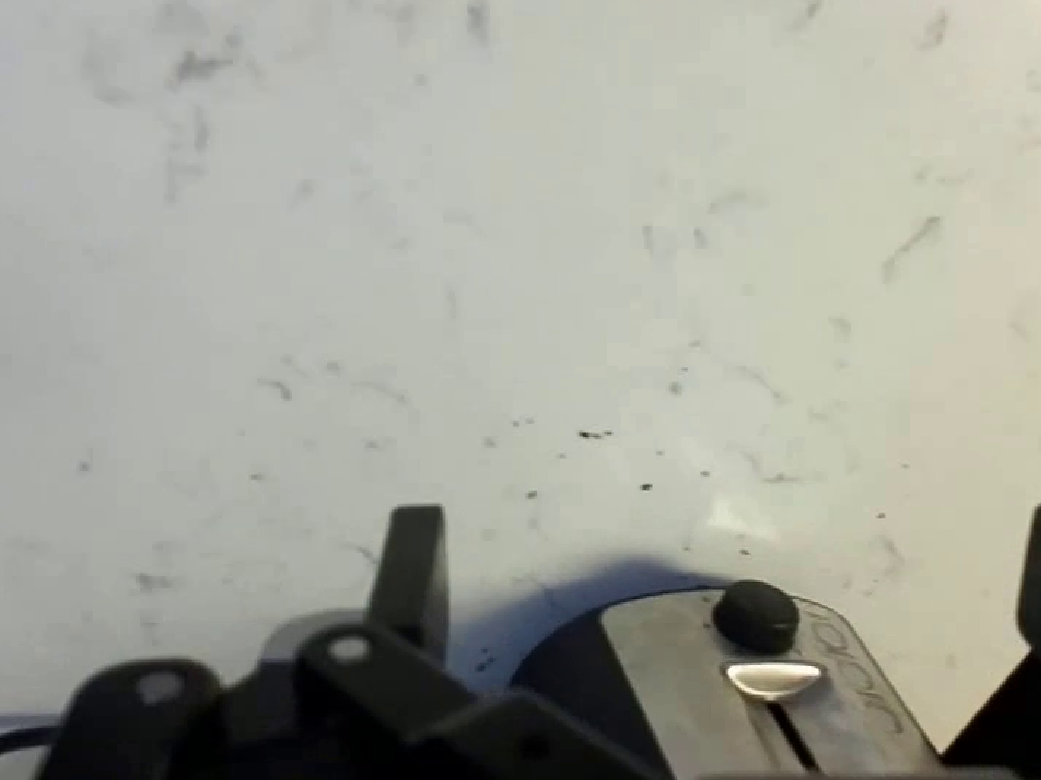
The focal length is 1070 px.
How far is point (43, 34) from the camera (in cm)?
26.6
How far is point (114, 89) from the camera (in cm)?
27.6
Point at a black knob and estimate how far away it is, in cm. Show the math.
Location: (753, 613)
Edges: (721, 598), (794, 634)
Apparent size = √((794 - 721)² + (634 - 598)²) = 81 px
Physical size ≈ 2.7 cm
Depth = focal length · physical size / apparent size = 1070 · 2.7 / 81 = 35.7 cm
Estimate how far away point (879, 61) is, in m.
0.323
